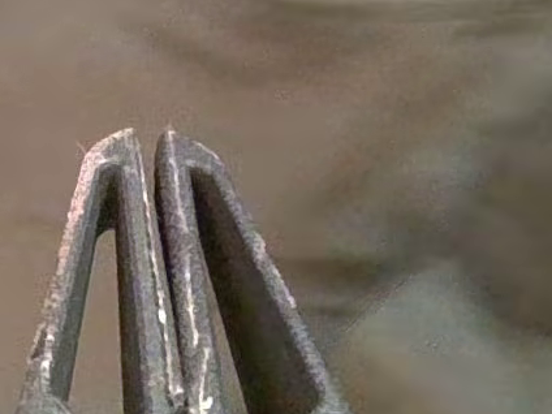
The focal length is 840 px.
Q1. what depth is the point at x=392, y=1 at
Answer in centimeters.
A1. 19.7 cm from the camera.

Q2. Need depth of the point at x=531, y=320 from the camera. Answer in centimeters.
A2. About 19.2 cm from the camera.

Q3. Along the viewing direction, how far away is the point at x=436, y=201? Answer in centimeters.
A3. Roughly 19.4 cm from the viewpoint.

